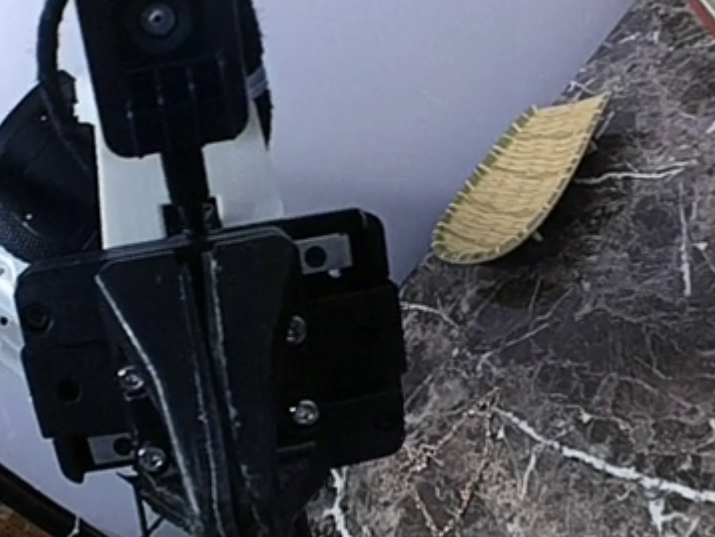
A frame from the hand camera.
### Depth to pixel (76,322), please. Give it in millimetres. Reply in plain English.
About 161 mm.

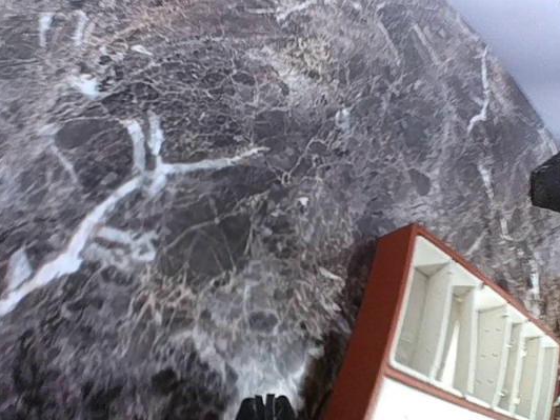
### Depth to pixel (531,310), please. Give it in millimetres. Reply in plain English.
About 206 mm.

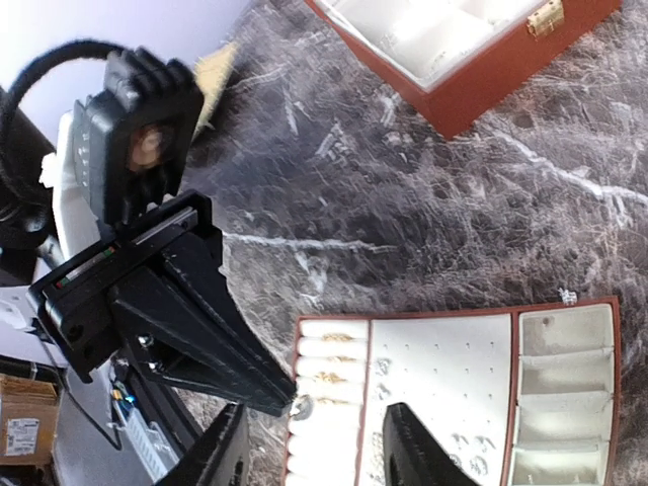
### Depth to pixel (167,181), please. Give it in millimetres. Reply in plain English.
About 114 mm.

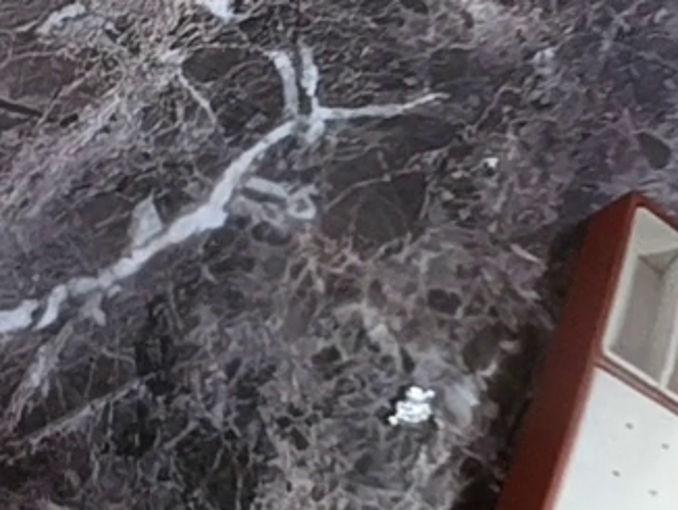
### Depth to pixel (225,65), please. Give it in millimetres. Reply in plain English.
About 202 mm.

